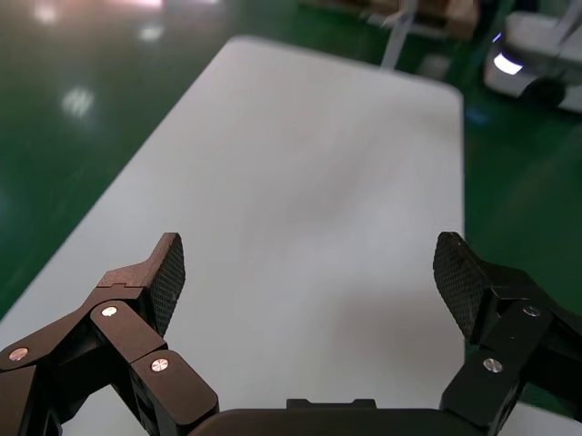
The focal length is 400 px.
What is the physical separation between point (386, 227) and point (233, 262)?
26.7cm

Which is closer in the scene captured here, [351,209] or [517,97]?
[351,209]

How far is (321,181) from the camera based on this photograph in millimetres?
715

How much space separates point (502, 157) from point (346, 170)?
4.568ft

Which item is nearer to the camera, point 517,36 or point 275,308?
point 275,308

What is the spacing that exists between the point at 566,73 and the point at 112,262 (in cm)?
222.6

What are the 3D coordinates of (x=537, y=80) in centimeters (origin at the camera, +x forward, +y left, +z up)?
(199.2, -122.0, 68.2)

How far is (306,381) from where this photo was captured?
0.483 metres

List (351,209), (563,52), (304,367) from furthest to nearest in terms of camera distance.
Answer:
1. (563,52)
2. (351,209)
3. (304,367)

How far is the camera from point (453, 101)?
90.3 cm

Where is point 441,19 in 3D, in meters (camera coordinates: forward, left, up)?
(2.497, -0.936, 1.239)

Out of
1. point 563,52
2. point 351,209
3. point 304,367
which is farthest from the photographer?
point 563,52

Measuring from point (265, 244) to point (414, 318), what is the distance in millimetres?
242

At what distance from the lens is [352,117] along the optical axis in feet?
2.738

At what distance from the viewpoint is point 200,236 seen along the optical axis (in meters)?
0.599

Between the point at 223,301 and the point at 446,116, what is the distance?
2.099 ft

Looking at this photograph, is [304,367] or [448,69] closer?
[304,367]

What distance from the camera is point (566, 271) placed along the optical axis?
1.509 meters

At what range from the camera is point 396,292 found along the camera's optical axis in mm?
591

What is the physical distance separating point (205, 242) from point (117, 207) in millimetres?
153

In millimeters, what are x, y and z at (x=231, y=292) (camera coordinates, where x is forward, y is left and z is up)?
(541, 82, -103)

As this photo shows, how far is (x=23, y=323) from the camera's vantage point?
0.466m

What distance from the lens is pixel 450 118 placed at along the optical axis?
34.21 inches
